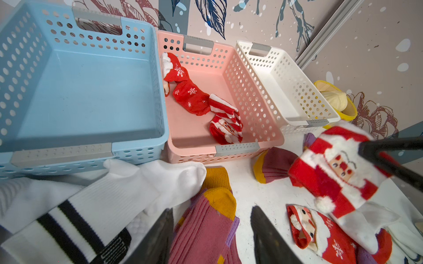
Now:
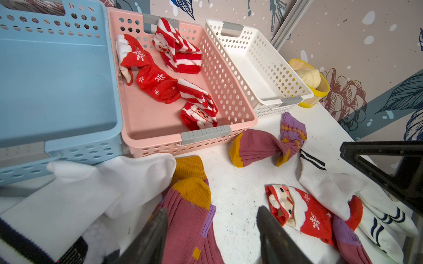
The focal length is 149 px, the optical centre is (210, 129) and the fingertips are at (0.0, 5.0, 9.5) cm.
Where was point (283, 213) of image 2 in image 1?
[305, 236]
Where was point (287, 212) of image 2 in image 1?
[309, 235]
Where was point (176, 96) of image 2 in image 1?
[206, 109]
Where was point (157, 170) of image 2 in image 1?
[188, 176]
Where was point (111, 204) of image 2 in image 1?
[150, 203]
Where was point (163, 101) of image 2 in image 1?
[195, 112]
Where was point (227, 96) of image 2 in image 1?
[253, 113]
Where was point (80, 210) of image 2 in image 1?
[126, 204]
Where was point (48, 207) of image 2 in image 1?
[102, 197]
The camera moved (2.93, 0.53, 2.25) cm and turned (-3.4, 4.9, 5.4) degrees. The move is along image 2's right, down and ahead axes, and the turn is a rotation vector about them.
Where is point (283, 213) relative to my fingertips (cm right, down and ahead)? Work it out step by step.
Same point in image 1: (305, 236)
Lens distortion: small
Without the rotation = (305, 236) rotated by (3.4, -4.9, -5.4) degrees = (293, 210)
Shift in x = 293 − 283 = 10 px
Pixels from centre = 293 − 210 = 83 px
Depth = (focal length × move right − pixels from centre × move ahead) ÷ shift = (149 × 2.93 − 83 × 2.25) ÷ 10 = (436.57 − 186.75) ÷ 10 = 249.82 ÷ 10 = 25.0 cm
Right of the camera ≈ 12.3 cm
Down from the camera ≈ 13.4 cm
From the fingertips = (right, down, depth) − fingertips = (12.3, 13.4, 25.0) − (0.0, 5.0, 9.5) = (12.3, 8.4, 15.5) cm
If I closed now, would that point be between the fingertips? no
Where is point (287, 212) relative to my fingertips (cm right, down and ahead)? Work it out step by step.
Same point in image 1: (309, 235)
Lens distortion: small, but non-square pixels can throw off triangulation
Depth ≈ 26.4 cm
Right of the camera ≈ 13.6 cm
Down from the camera ≈ 13.9 cm
From the fingertips = (right, down, depth) − fingertips = (13.6, 13.9, 26.4) − (0.0, 5.0, 9.5) = (13.6, 8.9, 16.9) cm
If I closed now, would that point be between the fingertips? no
